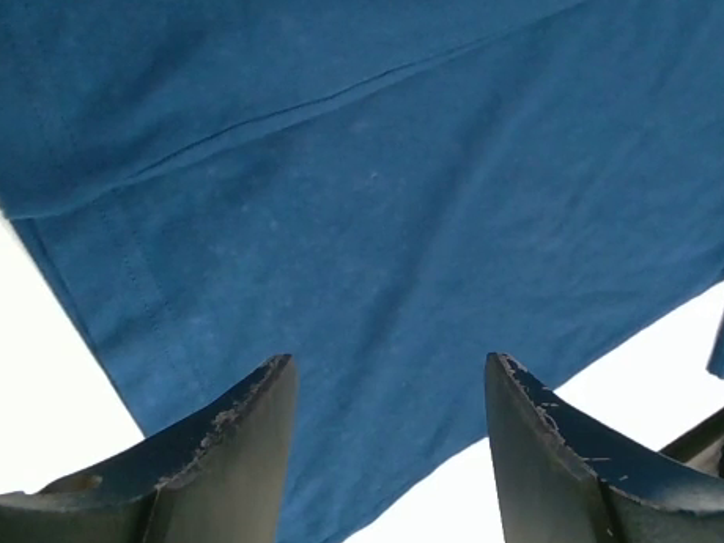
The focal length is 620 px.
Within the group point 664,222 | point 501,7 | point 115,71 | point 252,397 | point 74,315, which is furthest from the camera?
point 664,222

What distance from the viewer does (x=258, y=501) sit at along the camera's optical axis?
113 mm

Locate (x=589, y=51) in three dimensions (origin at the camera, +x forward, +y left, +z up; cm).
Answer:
(26.3, -9.8, 9.5)

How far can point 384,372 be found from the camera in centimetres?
27.2

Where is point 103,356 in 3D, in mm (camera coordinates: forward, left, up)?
(206, 85, -28)

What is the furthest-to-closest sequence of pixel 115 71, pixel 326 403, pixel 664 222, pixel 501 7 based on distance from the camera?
pixel 664 222, pixel 326 403, pixel 501 7, pixel 115 71

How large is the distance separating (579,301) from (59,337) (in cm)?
24.7

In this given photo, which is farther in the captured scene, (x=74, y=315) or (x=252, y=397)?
(x=74, y=315)

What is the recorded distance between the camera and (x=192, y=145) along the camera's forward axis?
7.61 inches

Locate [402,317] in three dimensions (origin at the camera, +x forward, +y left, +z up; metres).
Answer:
(0.265, -0.018, -0.020)

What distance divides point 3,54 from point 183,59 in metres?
0.045

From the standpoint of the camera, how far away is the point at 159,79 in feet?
0.595

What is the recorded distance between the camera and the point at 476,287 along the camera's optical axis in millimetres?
281

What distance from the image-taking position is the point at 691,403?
44.3 centimetres

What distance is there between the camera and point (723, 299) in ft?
1.332

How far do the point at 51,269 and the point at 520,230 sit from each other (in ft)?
0.629

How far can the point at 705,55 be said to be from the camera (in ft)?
0.993

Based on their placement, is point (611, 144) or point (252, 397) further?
point (611, 144)

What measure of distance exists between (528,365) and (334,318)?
0.128m

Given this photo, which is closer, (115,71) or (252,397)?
(252,397)

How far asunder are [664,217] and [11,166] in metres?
0.310

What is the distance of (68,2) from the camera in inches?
6.48

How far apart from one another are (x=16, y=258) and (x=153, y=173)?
0.151 feet
